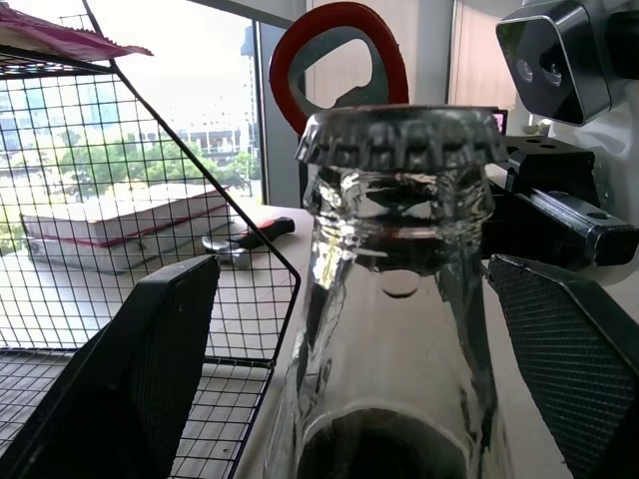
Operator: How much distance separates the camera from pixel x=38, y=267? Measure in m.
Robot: 0.456 m
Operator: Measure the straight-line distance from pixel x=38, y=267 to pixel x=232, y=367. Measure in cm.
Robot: 32.9 cm
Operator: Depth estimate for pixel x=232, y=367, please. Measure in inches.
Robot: 10.7 in
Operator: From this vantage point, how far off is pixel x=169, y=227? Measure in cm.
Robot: 50.2 cm
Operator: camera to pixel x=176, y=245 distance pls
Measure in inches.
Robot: 19.9 in
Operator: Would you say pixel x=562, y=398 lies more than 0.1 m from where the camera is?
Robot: No
